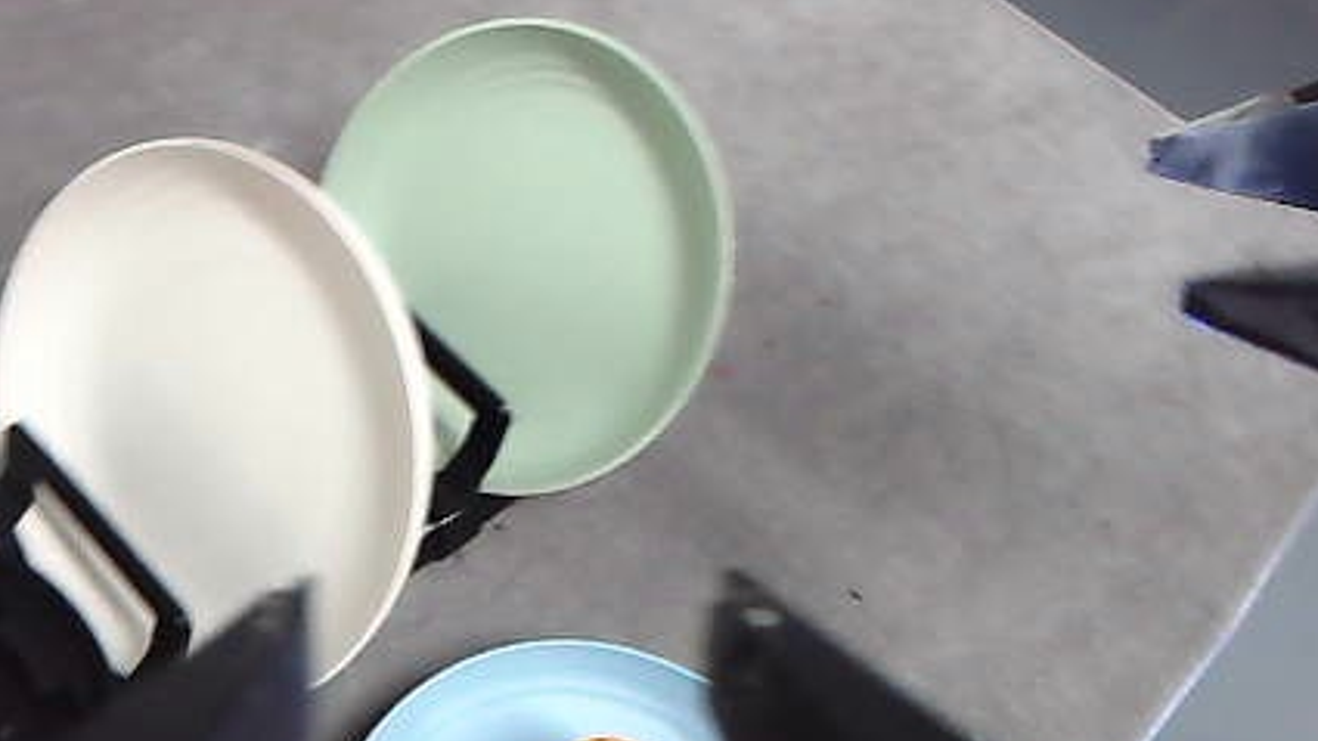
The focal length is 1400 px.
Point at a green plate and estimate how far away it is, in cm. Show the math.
Position in the image: (534, 181)
Opposite edges: (449, 34), (660, 431)
Span in pixels = √((660 - 449)² + (431 - 34)²) = 450 px
Actual span ≈ 19.4 cm
Depth = focal length × actual span / span in pixels = 1400 × 19.4 / 450 = 60.4 cm
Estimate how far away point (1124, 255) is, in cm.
85.5
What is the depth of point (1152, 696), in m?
0.640
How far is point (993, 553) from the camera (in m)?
0.677
